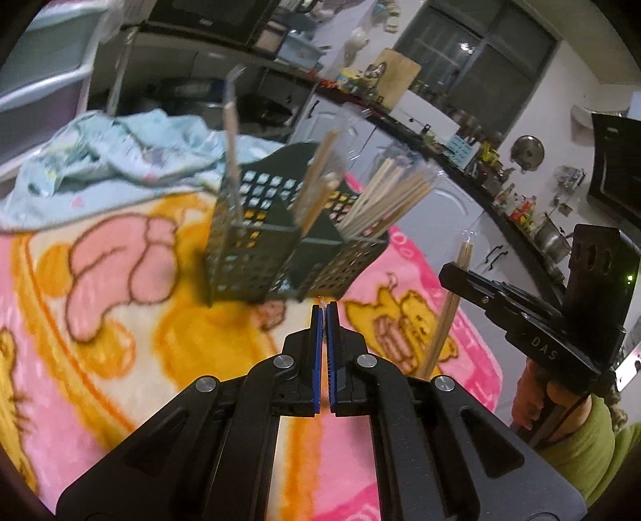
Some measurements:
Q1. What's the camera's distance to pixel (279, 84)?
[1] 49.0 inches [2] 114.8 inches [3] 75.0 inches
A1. [1] 49.0 inches

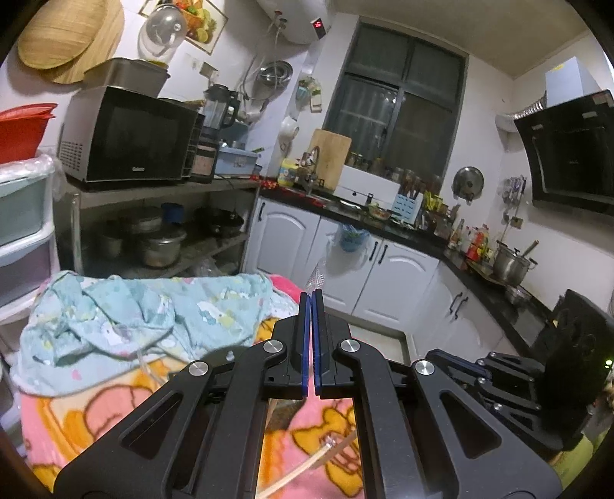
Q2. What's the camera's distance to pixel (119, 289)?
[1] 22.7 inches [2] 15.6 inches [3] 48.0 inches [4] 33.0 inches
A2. [2] 15.6 inches

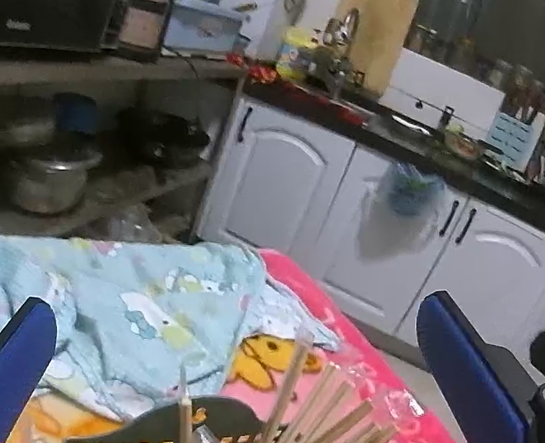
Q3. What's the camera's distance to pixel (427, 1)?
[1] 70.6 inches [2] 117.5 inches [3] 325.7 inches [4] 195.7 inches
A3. [1] 70.6 inches

